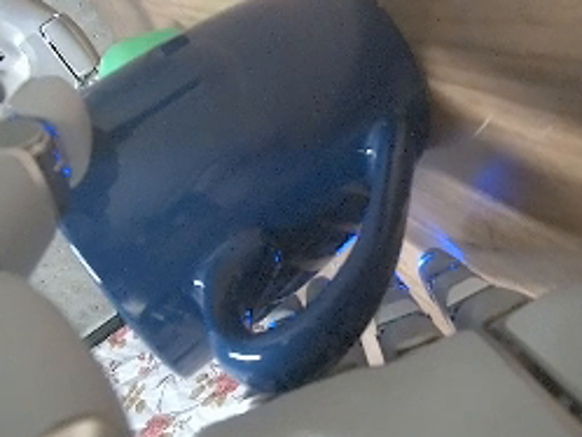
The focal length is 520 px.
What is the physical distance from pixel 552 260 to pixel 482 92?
53mm

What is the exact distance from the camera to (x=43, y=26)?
45.3 centimetres

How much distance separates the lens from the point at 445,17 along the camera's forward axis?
0.136 meters

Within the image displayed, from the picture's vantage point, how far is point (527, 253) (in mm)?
164

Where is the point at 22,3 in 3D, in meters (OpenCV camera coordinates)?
(-0.218, -0.161, 0.450)

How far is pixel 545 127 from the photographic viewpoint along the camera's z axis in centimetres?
12.5

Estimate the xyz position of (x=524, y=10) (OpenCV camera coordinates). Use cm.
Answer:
(5.1, -4.1, 11.2)

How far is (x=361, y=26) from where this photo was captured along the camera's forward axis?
0.470 ft

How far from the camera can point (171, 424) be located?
764 mm

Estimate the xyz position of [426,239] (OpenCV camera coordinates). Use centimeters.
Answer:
(6.0, 0.9, 22.7)

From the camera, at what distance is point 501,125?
140 mm

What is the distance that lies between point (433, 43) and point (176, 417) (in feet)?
2.391

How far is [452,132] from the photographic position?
16.3cm

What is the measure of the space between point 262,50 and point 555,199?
0.278 feet

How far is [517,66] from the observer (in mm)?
123
